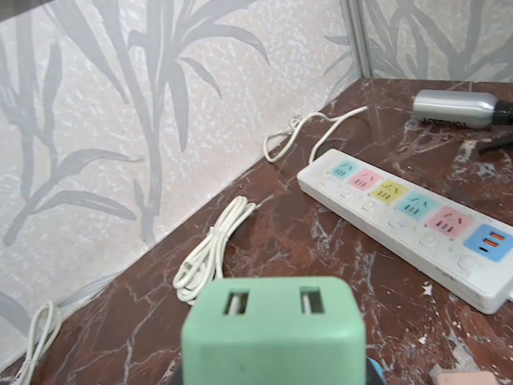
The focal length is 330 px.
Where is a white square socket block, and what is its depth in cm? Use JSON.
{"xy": [474, 254], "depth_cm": 30.4}
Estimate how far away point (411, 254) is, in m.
0.34
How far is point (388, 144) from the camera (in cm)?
53.6
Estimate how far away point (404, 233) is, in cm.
35.0
